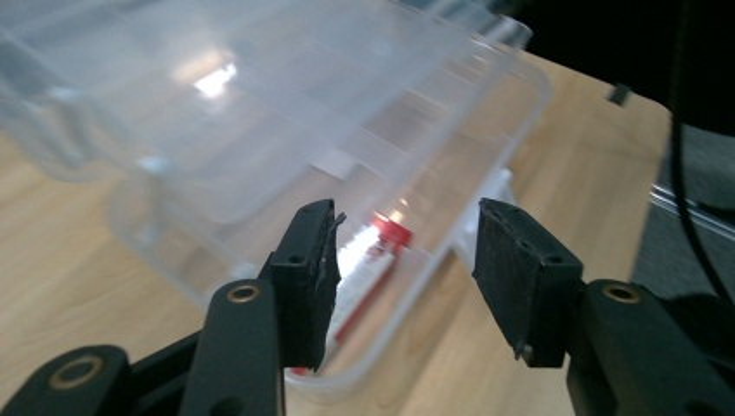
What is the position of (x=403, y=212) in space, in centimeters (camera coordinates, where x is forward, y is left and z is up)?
(35.9, -3.3, -0.4)

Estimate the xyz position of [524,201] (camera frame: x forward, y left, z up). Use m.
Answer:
(0.376, -0.156, 0.006)

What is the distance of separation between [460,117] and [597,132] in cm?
16.4

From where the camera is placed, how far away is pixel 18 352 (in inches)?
10.52

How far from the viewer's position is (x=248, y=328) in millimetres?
62

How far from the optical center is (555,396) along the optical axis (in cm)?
27.4

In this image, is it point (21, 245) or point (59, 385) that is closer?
point (59, 385)

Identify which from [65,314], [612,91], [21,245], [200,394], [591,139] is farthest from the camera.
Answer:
[612,91]

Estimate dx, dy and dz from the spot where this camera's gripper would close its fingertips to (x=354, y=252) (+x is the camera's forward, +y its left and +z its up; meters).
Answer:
(0.191, 0.020, -0.028)

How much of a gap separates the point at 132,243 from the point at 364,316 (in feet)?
0.689

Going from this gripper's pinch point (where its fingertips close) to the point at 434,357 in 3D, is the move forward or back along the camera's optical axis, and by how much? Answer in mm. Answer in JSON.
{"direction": "forward", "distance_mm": 171}

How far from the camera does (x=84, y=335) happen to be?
0.277 meters

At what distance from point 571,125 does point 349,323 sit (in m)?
0.357

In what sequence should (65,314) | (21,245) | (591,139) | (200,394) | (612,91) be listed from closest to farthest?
(200,394)
(65,314)
(21,245)
(591,139)
(612,91)

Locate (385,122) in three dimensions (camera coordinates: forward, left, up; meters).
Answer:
(0.424, -0.020, 0.097)

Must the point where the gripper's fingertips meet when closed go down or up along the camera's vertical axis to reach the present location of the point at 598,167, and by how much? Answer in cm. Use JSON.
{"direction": "up", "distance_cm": 5.2}

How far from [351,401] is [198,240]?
0.605 feet

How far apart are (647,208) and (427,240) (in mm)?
236

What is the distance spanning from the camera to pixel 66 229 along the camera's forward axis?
32.7cm

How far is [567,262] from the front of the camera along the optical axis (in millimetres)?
72

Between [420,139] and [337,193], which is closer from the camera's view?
[337,193]

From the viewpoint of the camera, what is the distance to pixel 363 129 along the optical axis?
41.4 centimetres

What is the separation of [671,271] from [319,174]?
1179 millimetres

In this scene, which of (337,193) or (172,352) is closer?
(172,352)

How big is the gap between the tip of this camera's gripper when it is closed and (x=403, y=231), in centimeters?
20.8

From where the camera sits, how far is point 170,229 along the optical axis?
335mm

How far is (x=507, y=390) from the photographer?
0.899 feet
